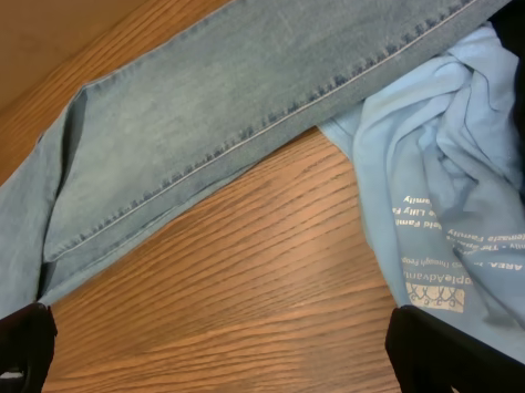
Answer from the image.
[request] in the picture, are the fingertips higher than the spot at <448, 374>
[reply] yes
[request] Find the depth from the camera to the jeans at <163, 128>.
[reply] 403 millimeters
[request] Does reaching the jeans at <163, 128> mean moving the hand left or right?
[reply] left
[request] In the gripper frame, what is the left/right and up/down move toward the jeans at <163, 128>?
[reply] left: 66 millimeters, down: 32 millimeters
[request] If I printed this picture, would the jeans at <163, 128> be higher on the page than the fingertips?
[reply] yes
